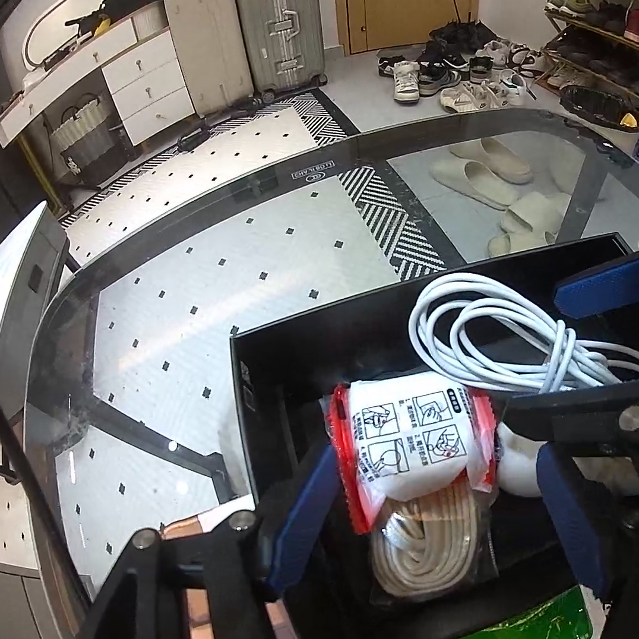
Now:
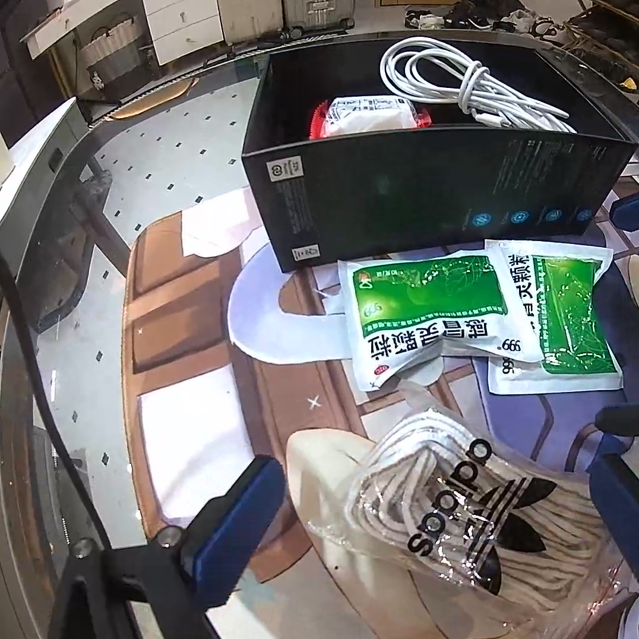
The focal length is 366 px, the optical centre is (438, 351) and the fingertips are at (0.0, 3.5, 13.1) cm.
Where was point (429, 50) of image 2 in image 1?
[481, 300]
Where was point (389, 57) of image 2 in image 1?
[422, 316]
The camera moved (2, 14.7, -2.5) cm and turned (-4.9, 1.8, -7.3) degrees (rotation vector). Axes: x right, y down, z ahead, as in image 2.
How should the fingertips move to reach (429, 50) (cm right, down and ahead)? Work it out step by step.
In image 1: (481, 300)
Lens distortion: too large to triangulate
Depth ≈ 15.8 cm
Right of the camera ≈ -0.5 cm
Down from the camera ≈ -17.4 cm
Offset = (right, down, depth) − fingertips = (-0.5, -17.4, 15.8) − (0.0, 3.5, 13.1) = (-0.5, -20.9, 2.7) cm
Would closing now pinch that exact spot? no
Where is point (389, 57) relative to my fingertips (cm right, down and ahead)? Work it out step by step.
In image 1: (422, 316)
Lens distortion: too large to triangulate
Depth ≈ 16.3 cm
Right of the camera ≈ -2.9 cm
Down from the camera ≈ -17.3 cm
Offset = (right, down, depth) − fingertips = (-2.9, -17.3, 16.3) − (0.0, 3.5, 13.1) = (-2.9, -20.8, 3.2) cm
Would closing now pinch that exact spot? no
